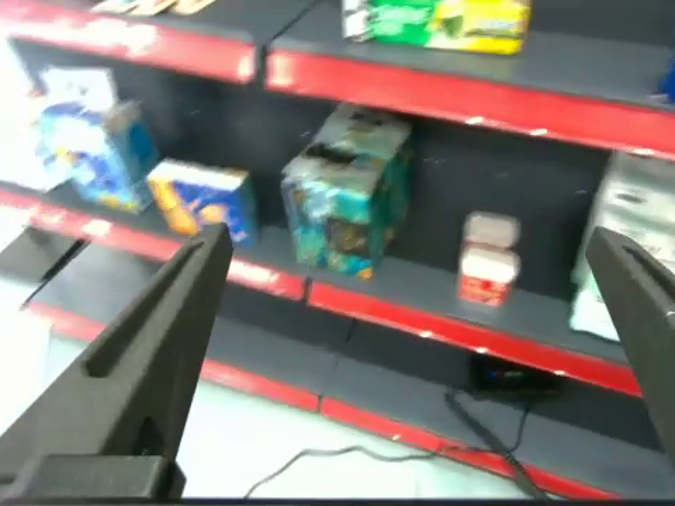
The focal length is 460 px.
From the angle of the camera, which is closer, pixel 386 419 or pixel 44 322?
pixel 386 419

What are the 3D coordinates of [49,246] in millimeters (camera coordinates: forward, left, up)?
(1349, 791, 17)

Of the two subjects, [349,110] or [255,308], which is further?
[255,308]

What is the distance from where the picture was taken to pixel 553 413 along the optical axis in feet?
3.089

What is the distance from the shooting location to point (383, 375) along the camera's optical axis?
1.007 m

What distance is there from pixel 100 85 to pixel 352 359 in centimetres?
70.1

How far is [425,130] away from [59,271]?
96.7 centimetres

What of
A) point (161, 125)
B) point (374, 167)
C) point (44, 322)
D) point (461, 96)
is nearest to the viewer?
point (461, 96)

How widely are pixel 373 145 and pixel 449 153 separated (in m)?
0.172

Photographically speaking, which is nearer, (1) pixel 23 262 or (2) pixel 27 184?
(2) pixel 27 184

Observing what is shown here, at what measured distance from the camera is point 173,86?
0.934 meters

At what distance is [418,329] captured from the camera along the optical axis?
2.377ft

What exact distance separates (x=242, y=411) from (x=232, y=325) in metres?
0.206

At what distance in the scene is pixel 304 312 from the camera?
1120 mm

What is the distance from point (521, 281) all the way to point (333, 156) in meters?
0.372

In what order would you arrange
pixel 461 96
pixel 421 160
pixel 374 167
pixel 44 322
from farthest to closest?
pixel 44 322 → pixel 421 160 → pixel 374 167 → pixel 461 96

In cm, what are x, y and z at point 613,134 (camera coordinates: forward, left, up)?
(41.2, -25.9, 11.2)

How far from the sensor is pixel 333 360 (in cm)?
103.1

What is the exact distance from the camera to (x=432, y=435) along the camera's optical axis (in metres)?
0.925

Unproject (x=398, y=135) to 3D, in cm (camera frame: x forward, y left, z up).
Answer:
(72.4, -9.8, 18.4)

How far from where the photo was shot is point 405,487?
3.201 ft

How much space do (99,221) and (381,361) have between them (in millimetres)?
626

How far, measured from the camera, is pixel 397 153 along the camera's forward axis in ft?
2.330
